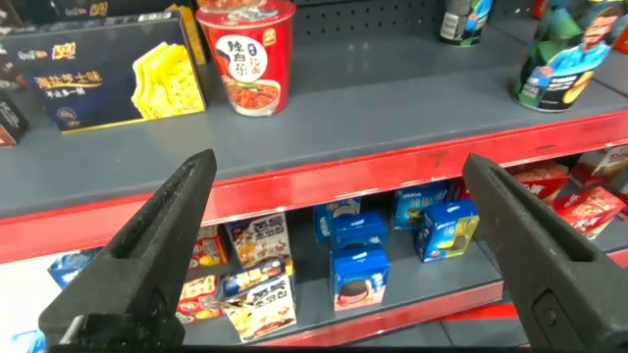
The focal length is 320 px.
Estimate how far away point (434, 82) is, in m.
0.402
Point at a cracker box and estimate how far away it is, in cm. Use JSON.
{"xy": [449, 221], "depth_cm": 61.1}
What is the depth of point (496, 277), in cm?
66.2
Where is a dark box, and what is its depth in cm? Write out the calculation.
Position in the image: (108, 68)
Edge pixels: (29, 82), (192, 59)
Span in the image = √((192 − 29)² + (82 − 59)²) = 165 px
Physical span ≈ 15.8 cm
Depth = focal length × physical span ÷ span in the image = 320 × 15.8 ÷ 165 = 30.6 cm
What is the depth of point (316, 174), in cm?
30.6
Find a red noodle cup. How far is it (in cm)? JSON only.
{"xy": [247, 25], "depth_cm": 29.1}
